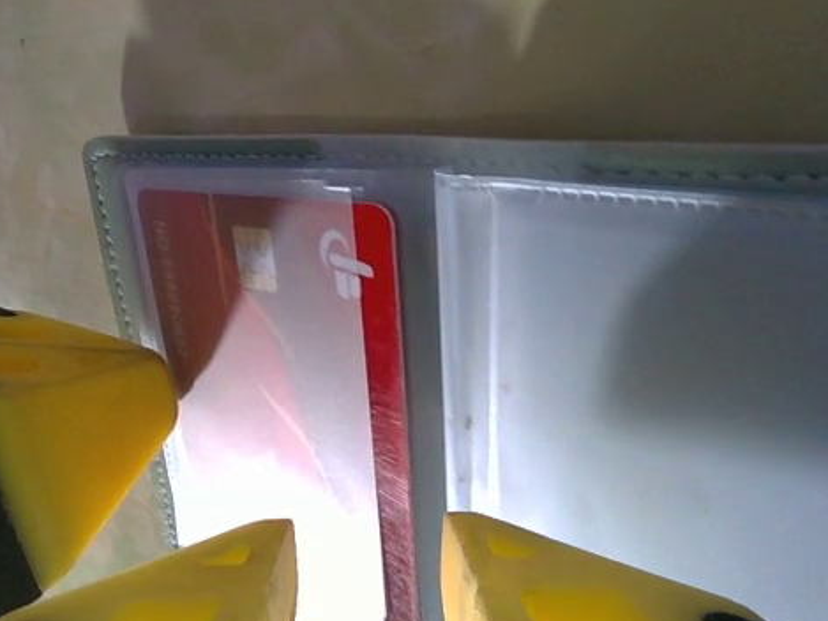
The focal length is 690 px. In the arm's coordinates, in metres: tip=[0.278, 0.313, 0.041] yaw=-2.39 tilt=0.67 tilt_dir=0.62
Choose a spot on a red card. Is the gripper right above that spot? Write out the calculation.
Red card: pixel (265, 334)
Where the gripper would land: (441, 481)
Offset right in the picture ≈ -0.033 m
Offset up in the picture ≈ 0.017 m
Picture right, in the arm's axes = (cos(yaw), sin(yaw)) = (cos(-2.39), sin(-2.39)) = (-0.731, -0.683)
Picture up, in the arm's axes = (-sin(yaw), cos(yaw)) = (0.683, -0.731)
Move = offset right × picture right + offset up × picture up = -0.033 × (-0.731, -0.683) + 0.017 × (0.683, -0.731) = (0.036, 0.010) m
Goal = tip + move = (0.278, 0.313) + (0.036, 0.010) = (0.314, 0.323) m
Distance to move = √(0.036² + 0.010²) = 0.037 m
Lined up (within 0.02 m)? 0.037 ≥ 0.02, so no
